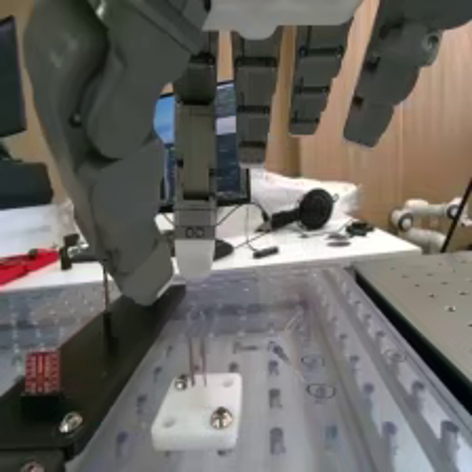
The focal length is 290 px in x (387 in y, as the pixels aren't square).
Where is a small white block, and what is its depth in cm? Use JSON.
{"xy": [197, 414], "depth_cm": 13.8}
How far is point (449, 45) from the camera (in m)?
2.356
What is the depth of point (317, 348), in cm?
19.0
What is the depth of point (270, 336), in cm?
21.3
